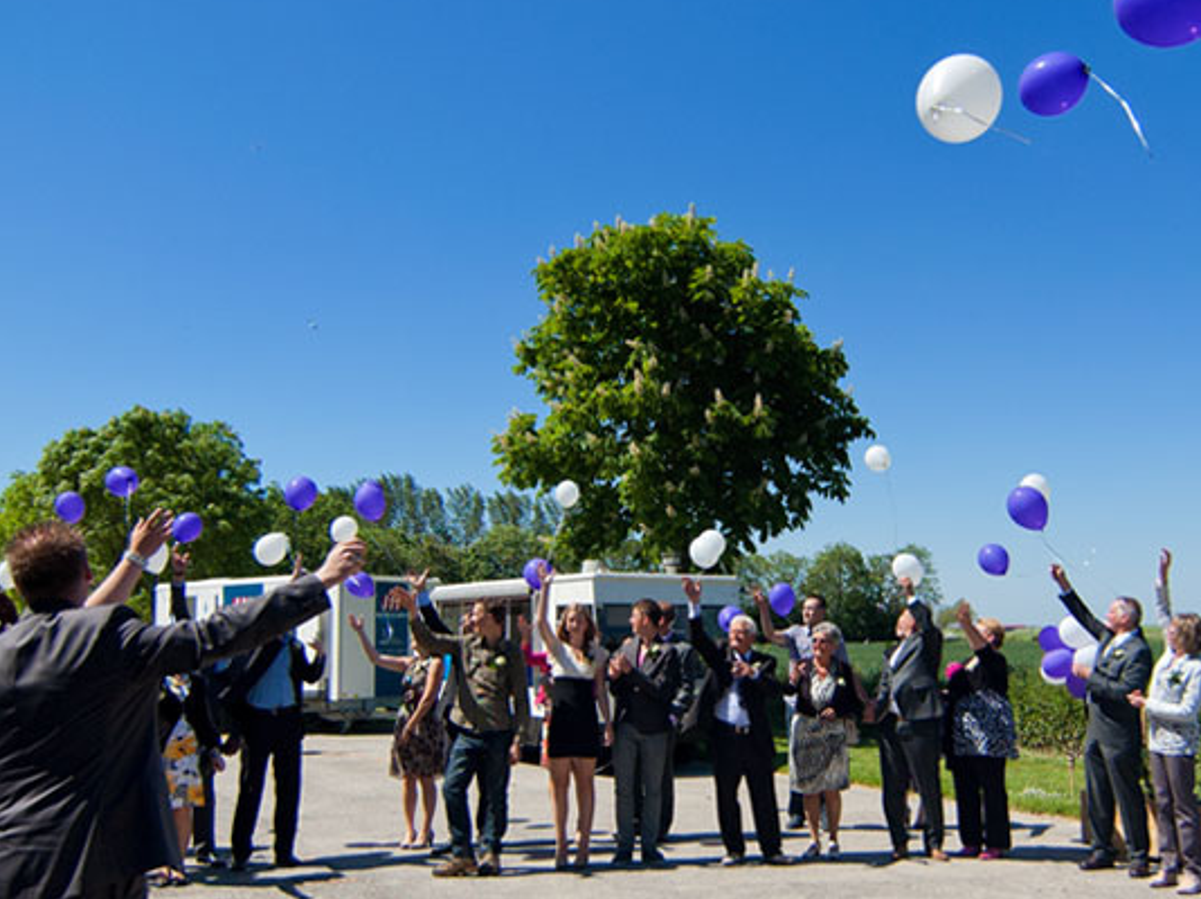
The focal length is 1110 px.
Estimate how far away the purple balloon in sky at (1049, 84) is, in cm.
483.6
